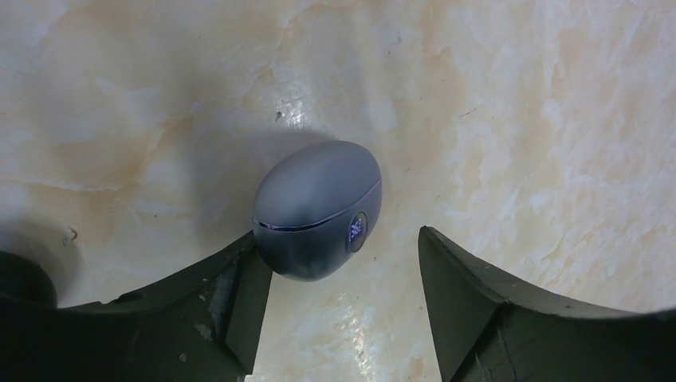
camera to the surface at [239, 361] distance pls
Relative to the camera, the surface at [239, 361] sits at a depth of 103 millimeters.
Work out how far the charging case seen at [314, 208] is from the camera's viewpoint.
The depth of the charging case seen at [314, 208] is 116 millimeters.
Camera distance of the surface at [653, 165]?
The z-distance from the camera to the surface at [653, 165] is 295 millimeters.
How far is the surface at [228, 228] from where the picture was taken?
The depth of the surface at [228, 228] is 145 millimeters.
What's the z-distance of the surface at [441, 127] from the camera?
The distance from the camera to the surface at [441, 127] is 181 millimeters.
